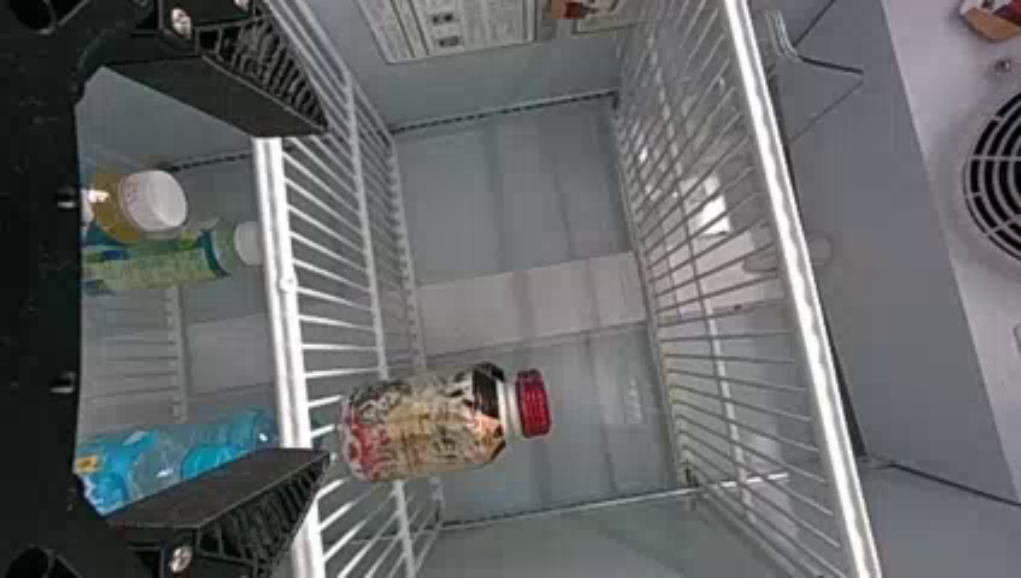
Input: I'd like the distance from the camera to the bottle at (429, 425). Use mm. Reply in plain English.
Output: The range from the camera to the bottle at (429, 425) is 324 mm.
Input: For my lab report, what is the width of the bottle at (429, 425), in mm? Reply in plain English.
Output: The physical width of the bottle at (429, 425) comes out to 62 mm.
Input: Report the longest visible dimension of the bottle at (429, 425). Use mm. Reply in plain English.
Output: The maximum extent of the bottle at (429, 425) is roughly 131 mm.
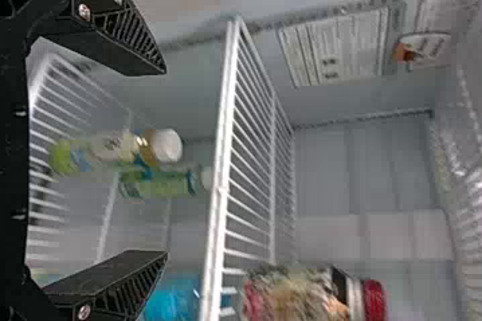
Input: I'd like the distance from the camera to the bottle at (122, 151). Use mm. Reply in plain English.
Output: The range from the camera to the bottle at (122, 151) is 367 mm.
